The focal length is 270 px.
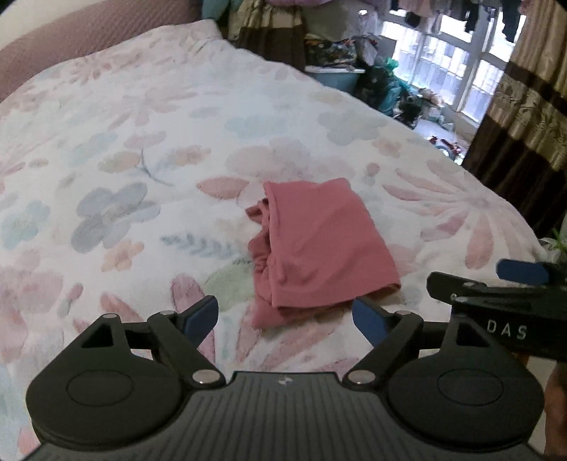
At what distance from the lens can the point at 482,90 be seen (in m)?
1.653

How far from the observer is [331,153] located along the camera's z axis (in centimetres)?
55.4

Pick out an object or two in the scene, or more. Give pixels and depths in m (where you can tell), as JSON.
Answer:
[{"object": "small pink garment", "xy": [319, 245]}, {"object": "flowered bed cover", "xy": [117, 170], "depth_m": 0.464}]

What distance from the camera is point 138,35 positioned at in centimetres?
111.0

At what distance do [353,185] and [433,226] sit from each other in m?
0.169

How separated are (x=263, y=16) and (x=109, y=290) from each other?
1756 millimetres

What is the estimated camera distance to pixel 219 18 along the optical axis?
134.7cm

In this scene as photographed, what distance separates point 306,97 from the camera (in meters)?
0.735

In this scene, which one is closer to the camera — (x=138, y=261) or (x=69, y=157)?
(x=138, y=261)

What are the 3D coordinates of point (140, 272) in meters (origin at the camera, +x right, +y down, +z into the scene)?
(-0.188, 0.049, 0.308)

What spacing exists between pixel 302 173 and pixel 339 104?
1.199 ft

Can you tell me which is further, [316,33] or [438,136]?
[438,136]

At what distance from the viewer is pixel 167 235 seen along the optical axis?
0.359 metres

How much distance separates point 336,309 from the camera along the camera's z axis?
1.002 ft

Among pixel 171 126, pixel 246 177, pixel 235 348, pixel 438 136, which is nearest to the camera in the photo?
pixel 235 348

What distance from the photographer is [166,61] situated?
1.018m

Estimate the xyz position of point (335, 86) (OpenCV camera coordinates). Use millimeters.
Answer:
(373, -1078, 1688)

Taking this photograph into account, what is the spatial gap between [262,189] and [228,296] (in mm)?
216
